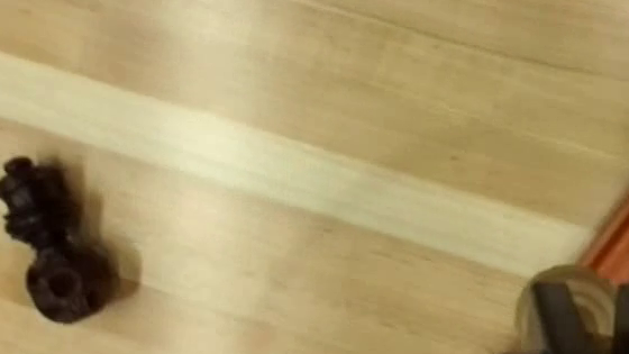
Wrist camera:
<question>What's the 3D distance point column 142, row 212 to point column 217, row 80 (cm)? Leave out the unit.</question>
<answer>6.4</answer>
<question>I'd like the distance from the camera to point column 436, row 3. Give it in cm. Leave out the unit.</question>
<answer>31.8</answer>
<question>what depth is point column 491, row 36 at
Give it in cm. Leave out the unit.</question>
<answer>31.4</answer>
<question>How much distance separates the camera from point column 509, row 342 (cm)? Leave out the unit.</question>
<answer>31.9</answer>
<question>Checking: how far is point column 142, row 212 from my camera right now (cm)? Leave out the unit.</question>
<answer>35.5</answer>
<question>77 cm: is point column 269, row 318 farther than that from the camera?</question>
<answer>no</answer>
